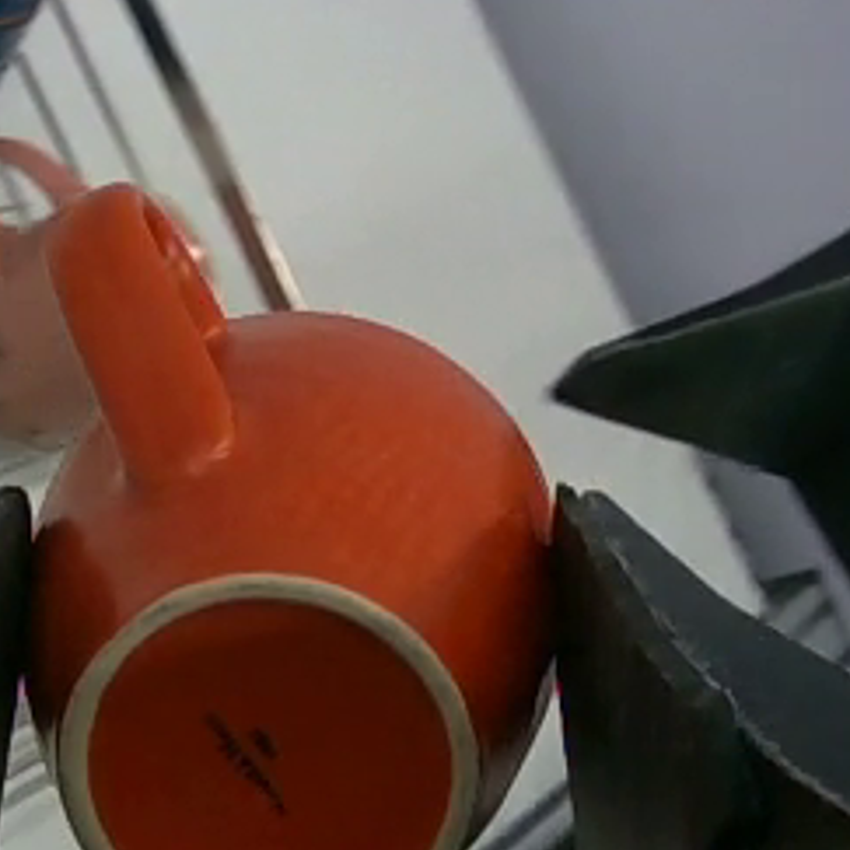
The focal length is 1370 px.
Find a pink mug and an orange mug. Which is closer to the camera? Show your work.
Pink mug: at (1, 351), depth ≈ 42.5 cm
Orange mug: at (288, 655), depth ≈ 11.9 cm
Depths: 11.9 < 42.5
Answer: orange mug
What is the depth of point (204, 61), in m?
0.62
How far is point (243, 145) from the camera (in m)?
0.61
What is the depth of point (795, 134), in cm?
71.9
